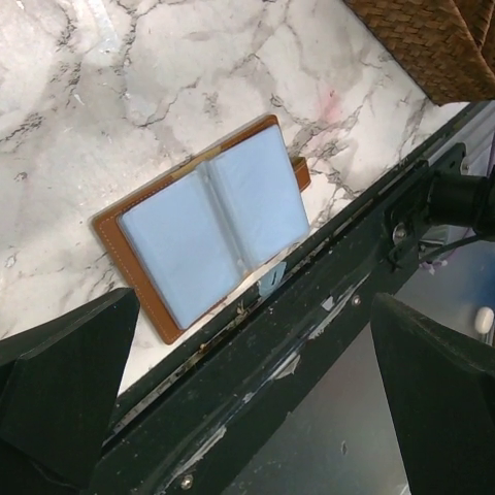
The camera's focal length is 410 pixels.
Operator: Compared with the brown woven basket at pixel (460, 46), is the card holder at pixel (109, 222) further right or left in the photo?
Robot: left
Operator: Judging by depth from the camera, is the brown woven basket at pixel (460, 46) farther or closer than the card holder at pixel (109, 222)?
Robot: farther
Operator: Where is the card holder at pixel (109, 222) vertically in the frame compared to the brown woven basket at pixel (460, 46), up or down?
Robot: down
